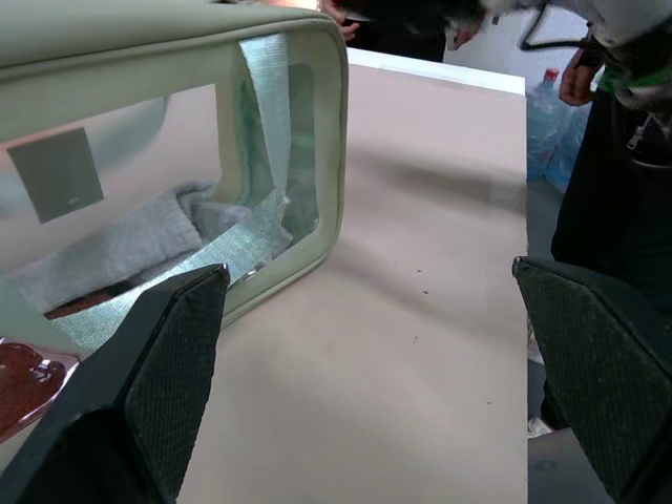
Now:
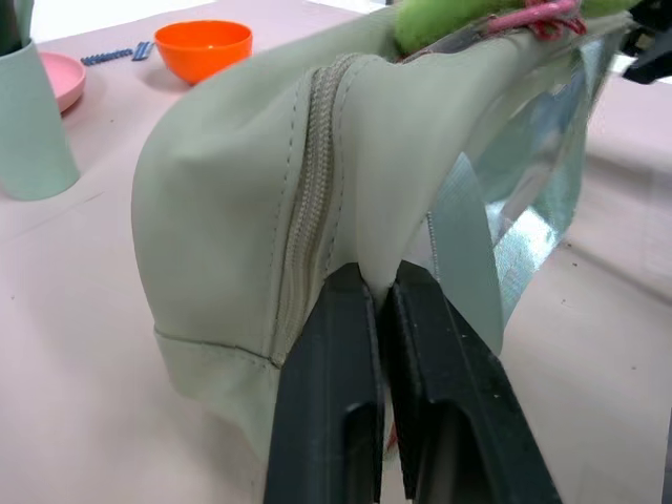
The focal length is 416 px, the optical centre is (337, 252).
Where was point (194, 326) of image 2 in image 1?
out of view
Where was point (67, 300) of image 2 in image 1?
out of view
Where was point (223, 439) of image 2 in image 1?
out of view
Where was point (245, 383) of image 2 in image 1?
out of view
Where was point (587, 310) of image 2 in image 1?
[444, 343]
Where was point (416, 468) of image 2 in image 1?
on the gripper
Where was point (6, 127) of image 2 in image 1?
out of view
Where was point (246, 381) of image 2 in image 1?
out of view
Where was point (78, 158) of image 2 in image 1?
out of view
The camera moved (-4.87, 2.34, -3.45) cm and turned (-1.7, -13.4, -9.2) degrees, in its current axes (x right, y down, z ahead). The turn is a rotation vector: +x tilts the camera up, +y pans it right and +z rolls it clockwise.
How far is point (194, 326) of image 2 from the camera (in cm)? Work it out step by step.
Match in image 1: out of view, so can't triangulate
Estimated depth: about 12.6 cm
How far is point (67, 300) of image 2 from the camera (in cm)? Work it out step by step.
Match in image 1: out of view, so can't triangulate
Estimated depth: about 25.0 cm
